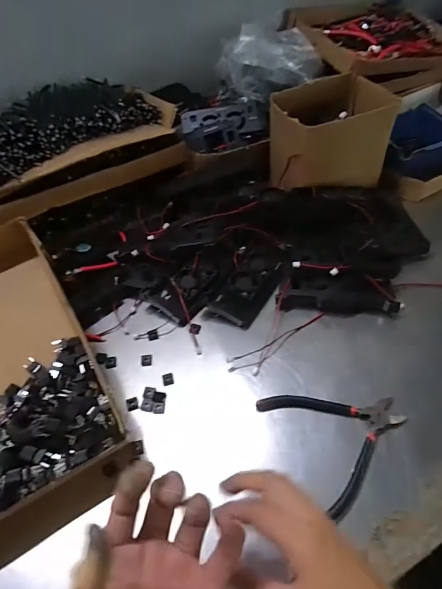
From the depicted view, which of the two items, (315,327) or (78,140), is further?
(78,140)

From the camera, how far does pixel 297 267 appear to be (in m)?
0.482

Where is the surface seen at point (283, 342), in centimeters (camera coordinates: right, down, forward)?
(7.7, 6.0, 45.4)

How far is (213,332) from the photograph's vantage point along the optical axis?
481 millimetres

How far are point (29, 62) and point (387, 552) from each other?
165.5cm

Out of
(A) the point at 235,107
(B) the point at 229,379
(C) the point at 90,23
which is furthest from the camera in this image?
(C) the point at 90,23

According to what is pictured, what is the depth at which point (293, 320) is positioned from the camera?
476 millimetres

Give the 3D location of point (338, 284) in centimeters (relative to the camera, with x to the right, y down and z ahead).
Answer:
(15.3, -1.4, 47.7)

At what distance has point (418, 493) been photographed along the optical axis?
0.342 meters

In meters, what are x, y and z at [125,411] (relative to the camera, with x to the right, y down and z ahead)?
(-0.110, 0.135, 0.420)

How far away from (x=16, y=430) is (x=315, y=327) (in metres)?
0.360

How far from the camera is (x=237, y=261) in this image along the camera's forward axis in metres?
0.520

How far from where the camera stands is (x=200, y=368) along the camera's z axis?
1.488ft

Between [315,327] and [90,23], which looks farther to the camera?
[90,23]

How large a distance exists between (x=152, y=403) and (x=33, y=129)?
412 millimetres

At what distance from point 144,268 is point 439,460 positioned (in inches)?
16.31

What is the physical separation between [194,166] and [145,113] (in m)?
0.109

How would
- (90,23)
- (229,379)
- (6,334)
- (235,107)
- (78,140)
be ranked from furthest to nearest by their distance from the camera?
1. (90,23)
2. (6,334)
3. (235,107)
4. (78,140)
5. (229,379)

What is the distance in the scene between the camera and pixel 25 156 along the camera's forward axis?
0.526 meters

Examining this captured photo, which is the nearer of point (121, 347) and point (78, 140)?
point (121, 347)

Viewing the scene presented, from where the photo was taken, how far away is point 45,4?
1.180m

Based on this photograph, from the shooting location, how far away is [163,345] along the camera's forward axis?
0.477 meters

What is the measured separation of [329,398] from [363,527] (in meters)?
0.123
